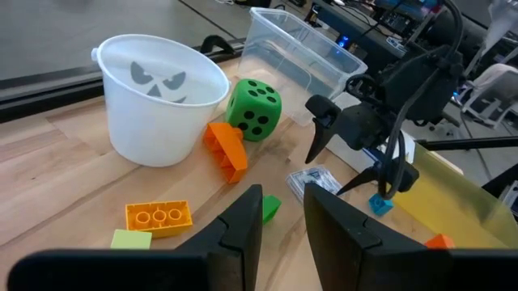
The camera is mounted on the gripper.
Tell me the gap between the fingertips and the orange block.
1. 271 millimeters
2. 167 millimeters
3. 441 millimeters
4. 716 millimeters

1. 271 millimeters

